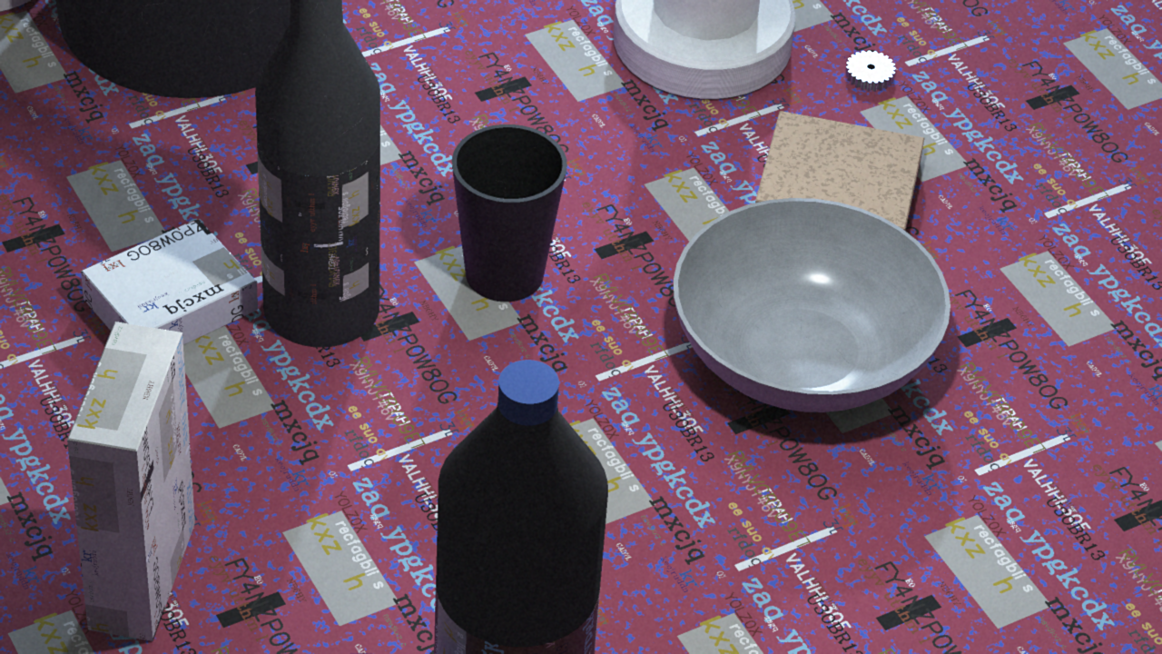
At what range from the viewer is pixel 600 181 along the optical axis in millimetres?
2032

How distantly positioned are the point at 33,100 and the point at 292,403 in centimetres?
34.3

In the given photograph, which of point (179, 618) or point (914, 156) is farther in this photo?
point (914, 156)

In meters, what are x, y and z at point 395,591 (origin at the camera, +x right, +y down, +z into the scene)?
(-0.111, 0.158, 1.770)

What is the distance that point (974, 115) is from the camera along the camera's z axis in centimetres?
210.0

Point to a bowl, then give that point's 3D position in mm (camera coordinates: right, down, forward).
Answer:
[811,303], at (152, -15, 1952)

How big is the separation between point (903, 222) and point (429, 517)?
0.399 metres

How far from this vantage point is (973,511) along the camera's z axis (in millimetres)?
1837

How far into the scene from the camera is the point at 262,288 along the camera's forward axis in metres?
1.916

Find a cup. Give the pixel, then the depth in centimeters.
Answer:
(507, 207), 187.0 centimeters

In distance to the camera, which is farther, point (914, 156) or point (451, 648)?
point (914, 156)

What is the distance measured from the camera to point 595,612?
1.575 metres

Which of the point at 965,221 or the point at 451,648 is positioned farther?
the point at 965,221

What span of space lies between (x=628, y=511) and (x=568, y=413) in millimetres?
89

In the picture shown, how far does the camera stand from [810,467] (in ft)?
6.091

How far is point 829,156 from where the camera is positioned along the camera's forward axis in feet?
6.644

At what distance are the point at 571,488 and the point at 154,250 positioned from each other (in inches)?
20.71

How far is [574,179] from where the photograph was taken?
6.667 ft

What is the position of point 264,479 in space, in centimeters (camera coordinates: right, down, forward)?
(-19.6, 9.4, 182.7)
